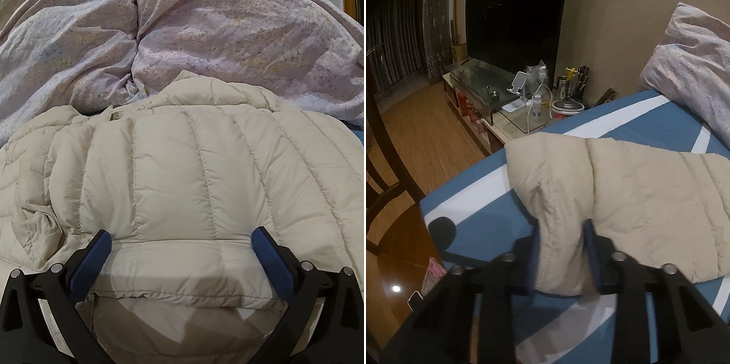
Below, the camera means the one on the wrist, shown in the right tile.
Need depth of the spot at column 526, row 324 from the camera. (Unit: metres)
Approximately 0.087 m
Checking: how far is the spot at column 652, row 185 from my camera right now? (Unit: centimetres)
Approximately 14.0 cm
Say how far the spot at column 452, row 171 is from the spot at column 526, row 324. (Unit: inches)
Approximately 45.3 in
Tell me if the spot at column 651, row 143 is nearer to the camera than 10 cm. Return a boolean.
False
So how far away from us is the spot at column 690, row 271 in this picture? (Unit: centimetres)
Approximately 9.5 cm
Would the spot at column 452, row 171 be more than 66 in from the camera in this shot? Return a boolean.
False
